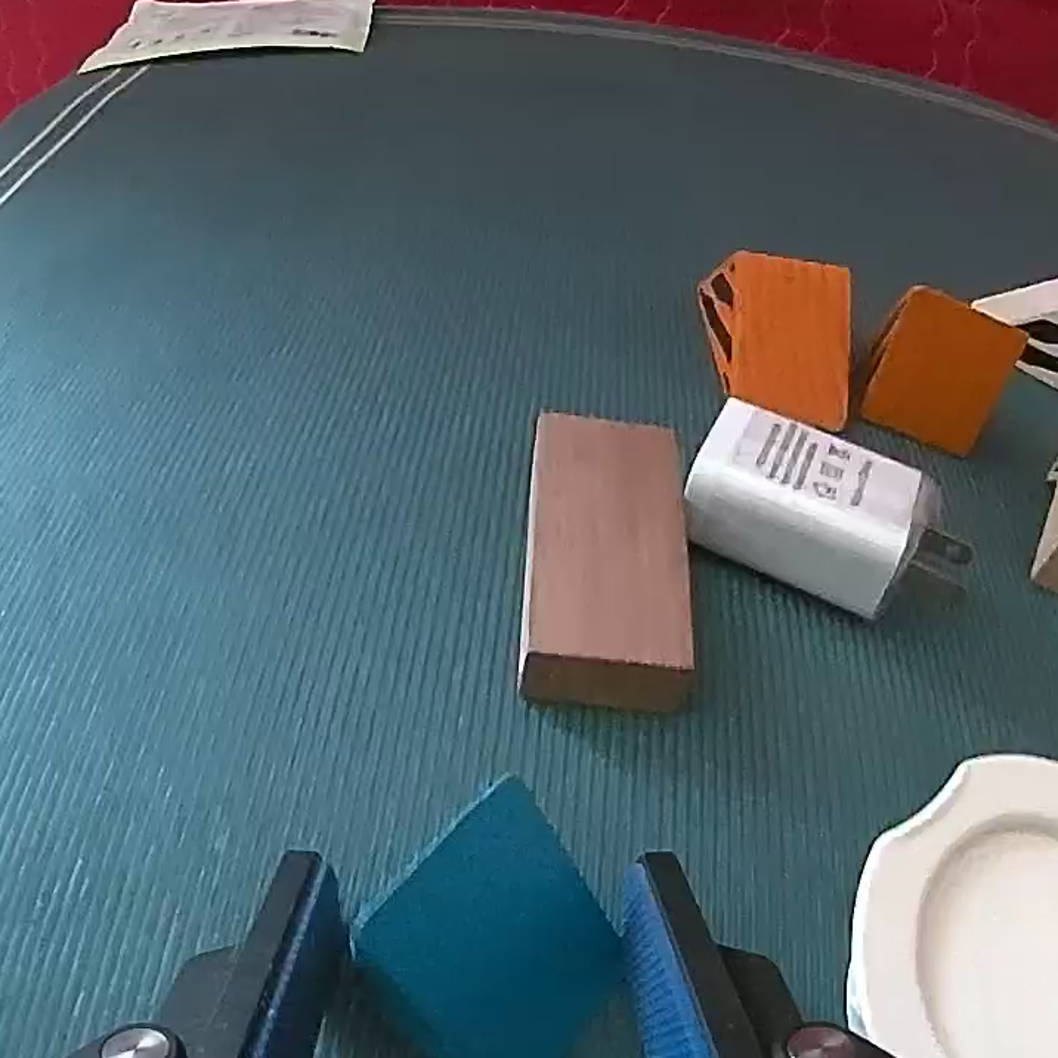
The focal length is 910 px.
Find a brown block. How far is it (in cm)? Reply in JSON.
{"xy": [609, 618], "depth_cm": 14.3}
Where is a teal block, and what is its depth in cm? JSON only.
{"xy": [494, 952], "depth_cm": 11.0}
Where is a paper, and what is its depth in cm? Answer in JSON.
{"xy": [337, 18], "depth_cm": 38.0}
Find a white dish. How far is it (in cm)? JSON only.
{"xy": [1027, 925], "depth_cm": 10.9}
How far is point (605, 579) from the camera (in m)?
0.148
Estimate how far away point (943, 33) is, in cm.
41.1
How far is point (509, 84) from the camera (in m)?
0.335
